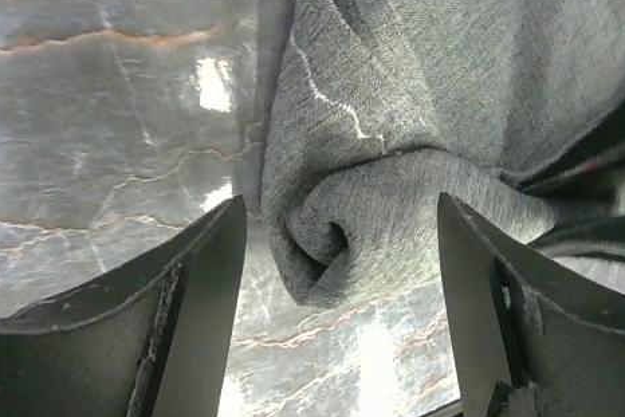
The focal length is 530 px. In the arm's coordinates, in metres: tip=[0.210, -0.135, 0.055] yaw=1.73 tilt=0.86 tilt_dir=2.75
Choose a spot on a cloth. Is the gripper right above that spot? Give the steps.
Cloth: at (480, 15)
Spot straight below the gripper: (282, 181)
Error right in the image ~ 0.096 m
Error up in the image ~ 0.060 m
Image right, in the arm's axes = (cos(yaw), sin(yaw)) = (cos(1.73), sin(1.73)) = (-0.159, 0.987)
Image up, in the arm's axes = (-sin(yaw), cos(yaw)) = (-0.987, -0.159)
Move = error right * image right + error up * image up = 0.096 * (-0.159, 0.987) + 0.060 * (-0.987, -0.159) = (-0.074, 0.085) m
New position = tip + move = (0.210, -0.135) + (-0.074, 0.085) = (0.136, -0.050) m
Distance to move = sqrt((-0.074)**2 + 0.085**2) = 0.113 m
Lined up (within 0.02 m)? 0.113 >= 0.02, so no
